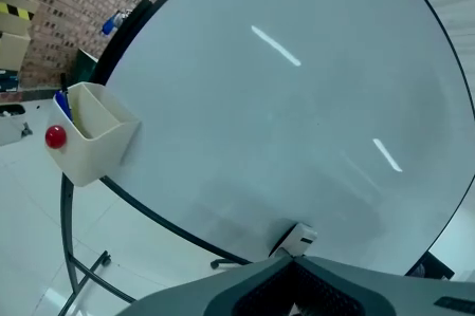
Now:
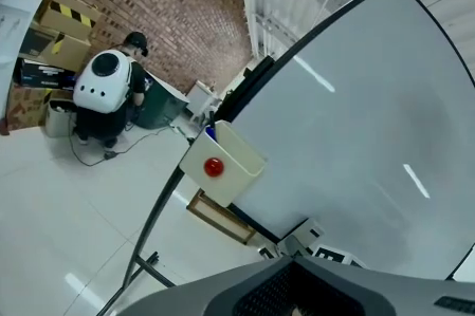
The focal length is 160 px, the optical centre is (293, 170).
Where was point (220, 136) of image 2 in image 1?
[80, 102]
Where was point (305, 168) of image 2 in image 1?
[188, 129]
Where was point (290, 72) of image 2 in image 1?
[166, 10]
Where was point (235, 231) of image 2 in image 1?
hidden
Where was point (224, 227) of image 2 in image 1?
hidden
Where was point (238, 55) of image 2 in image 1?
hidden
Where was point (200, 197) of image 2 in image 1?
hidden
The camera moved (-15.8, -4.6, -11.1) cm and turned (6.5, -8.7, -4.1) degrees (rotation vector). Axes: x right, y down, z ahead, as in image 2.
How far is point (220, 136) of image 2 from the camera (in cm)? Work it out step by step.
Same point in image 1: (80, 102)
Lens distortion: too large to triangulate
Estimated depth: about 28.2 cm
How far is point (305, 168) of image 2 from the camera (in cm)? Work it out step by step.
Same point in image 1: (188, 129)
Lens distortion: too large to triangulate
Estimated depth: about 37.2 cm
